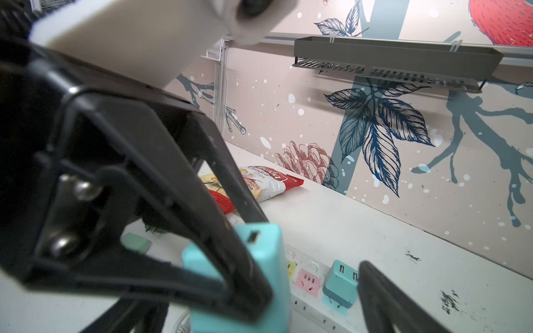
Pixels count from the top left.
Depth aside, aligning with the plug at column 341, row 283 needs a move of 10 centimeters to the right and 16 centimeters down.
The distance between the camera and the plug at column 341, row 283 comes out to 25 centimeters.
